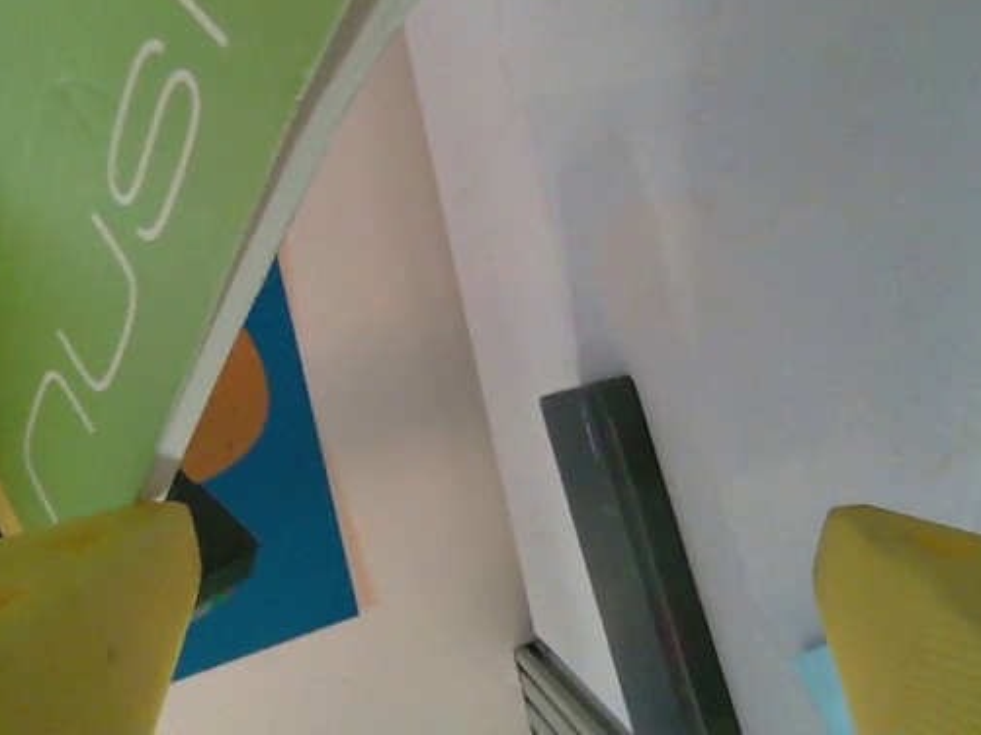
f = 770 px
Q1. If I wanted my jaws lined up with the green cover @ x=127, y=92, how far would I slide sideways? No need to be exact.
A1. left: 4 cm

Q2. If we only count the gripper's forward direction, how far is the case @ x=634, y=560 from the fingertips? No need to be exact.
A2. around 19 cm

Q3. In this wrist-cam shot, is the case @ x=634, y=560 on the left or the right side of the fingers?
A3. right

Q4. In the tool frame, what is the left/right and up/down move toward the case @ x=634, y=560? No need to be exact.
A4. right: 6 cm, then down: 21 cm

